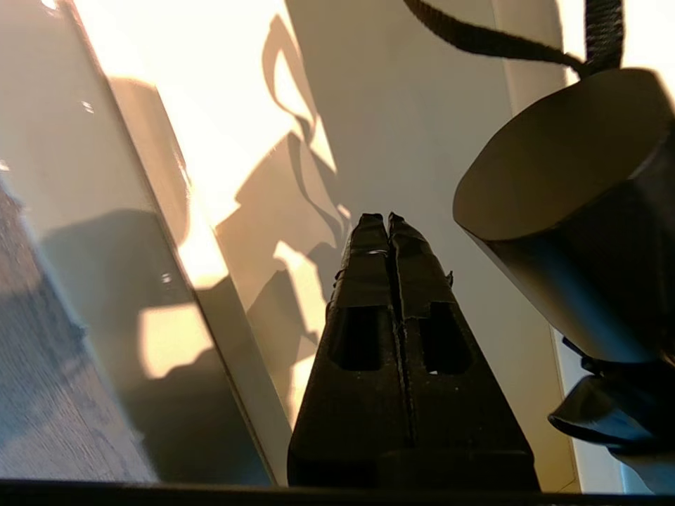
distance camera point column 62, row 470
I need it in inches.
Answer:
About 18.4 in from the camera.
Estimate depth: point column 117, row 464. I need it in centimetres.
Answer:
48.9 cm or so.
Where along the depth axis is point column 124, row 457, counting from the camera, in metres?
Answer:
About 0.492 m from the camera.
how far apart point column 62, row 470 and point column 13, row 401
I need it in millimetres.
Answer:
Roughly 91 mm.
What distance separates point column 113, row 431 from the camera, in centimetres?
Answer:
48.4 cm.
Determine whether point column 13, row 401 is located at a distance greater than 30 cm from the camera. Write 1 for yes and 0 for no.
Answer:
1
